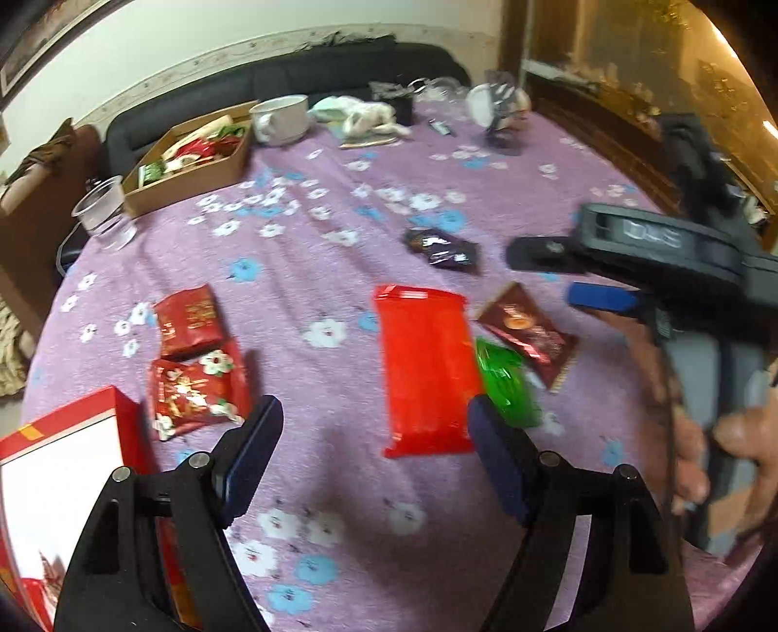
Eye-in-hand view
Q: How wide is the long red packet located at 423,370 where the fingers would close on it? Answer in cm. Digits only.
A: 5.2
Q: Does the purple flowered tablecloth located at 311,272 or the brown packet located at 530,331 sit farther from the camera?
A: purple flowered tablecloth
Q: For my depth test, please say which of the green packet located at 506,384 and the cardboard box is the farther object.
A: cardboard box
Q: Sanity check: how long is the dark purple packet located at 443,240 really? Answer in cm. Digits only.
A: 6.0
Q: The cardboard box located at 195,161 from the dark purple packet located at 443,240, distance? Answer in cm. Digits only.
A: 39.1
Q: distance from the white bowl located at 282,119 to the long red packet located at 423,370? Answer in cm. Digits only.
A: 37.9
